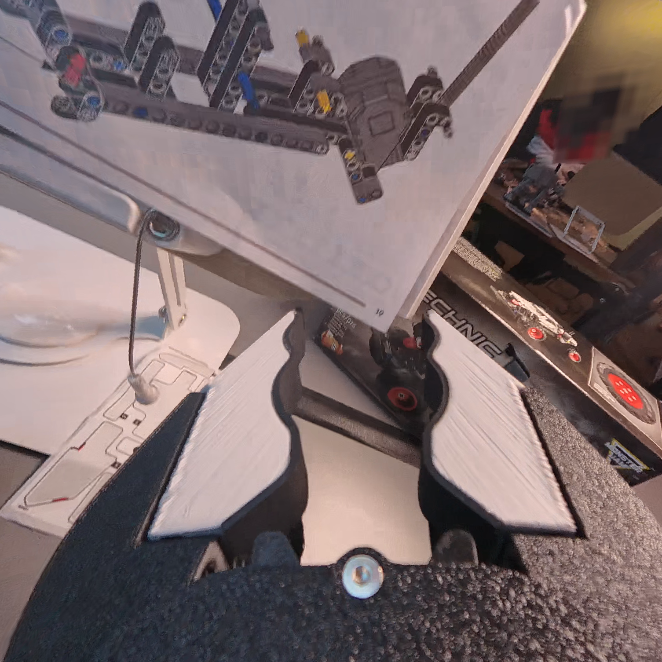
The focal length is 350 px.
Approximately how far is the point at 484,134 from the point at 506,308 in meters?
0.161

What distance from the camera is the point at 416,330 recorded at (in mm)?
281

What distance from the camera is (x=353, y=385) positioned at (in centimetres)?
34.0

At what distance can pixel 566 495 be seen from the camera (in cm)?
6.1

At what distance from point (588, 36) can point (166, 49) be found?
3.769m

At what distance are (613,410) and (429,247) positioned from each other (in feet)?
0.644

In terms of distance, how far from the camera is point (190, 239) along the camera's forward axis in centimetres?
13.3

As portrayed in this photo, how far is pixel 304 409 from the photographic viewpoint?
0.985 ft

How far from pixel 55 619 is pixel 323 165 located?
5.11 inches

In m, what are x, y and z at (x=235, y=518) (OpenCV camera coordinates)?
(-0.016, 0.034, 0.063)

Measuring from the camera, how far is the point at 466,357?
0.334 feet

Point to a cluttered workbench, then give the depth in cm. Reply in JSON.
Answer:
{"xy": [561, 210], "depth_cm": 149.9}

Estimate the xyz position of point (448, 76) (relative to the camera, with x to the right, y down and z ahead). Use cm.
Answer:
(4.1, -8.5, 12.0)

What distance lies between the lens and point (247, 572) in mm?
52

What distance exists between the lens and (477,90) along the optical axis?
12.1 centimetres

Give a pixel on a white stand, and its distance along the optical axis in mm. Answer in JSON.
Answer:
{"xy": [163, 219], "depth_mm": 130}

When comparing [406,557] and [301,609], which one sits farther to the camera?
[406,557]

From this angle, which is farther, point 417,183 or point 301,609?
point 417,183
